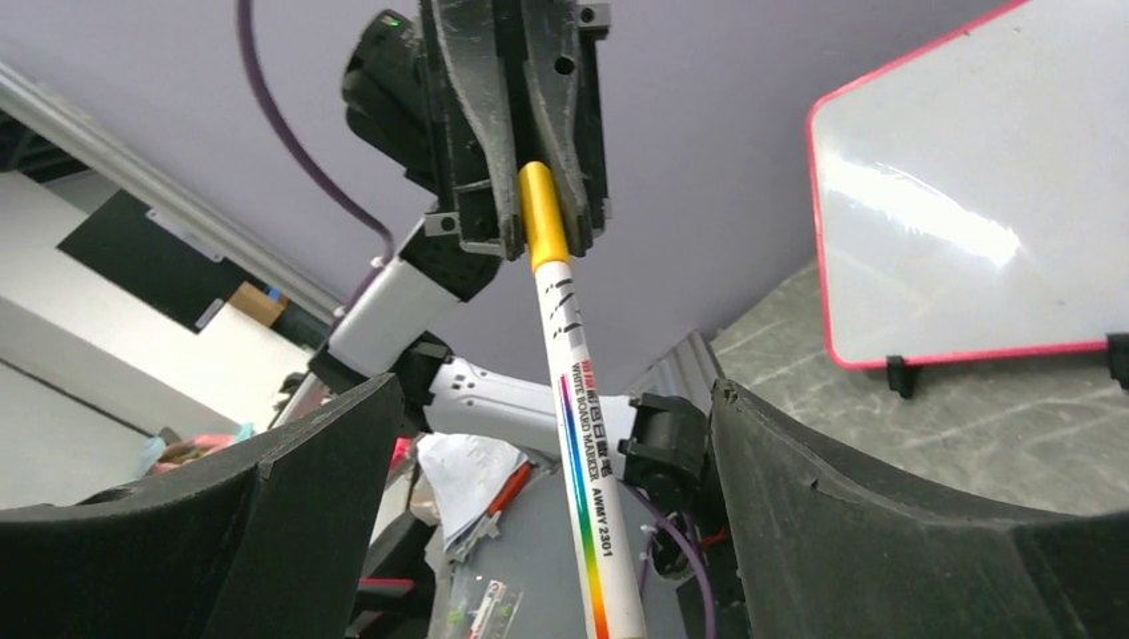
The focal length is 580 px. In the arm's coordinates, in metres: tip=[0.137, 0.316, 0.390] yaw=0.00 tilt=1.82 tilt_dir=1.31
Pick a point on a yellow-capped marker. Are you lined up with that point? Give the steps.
Yellow-capped marker: at (542, 222)
Going straight down, the gripper lands: below the picture
Gap right in the picture ≈ 0.021 m
Gap up in the picture ≈ 0.036 m
Picture right, in the arm's axes = (cos(yaw), sin(yaw)) = (cos(0.00), sin(0.00)) = (1.000, 0.000)
Picture up, in the arm's axes = (-sin(yaw), cos(yaw)) = (0.000, 1.000)
Move = gap right * picture right + gap up * picture up = 0.021 * (1.000, 0.000) + 0.036 * (0.000, 1.000) = (0.021, 0.036) m
New position = tip + move = (0.137, 0.316) + (0.021, 0.036) = (0.158, 0.352) m
Distance to move = sqrt(0.021^2 + 0.036^2) = 0.042 m
Lined up (within 0.02 m)? 0.042 >= 0.02, so no
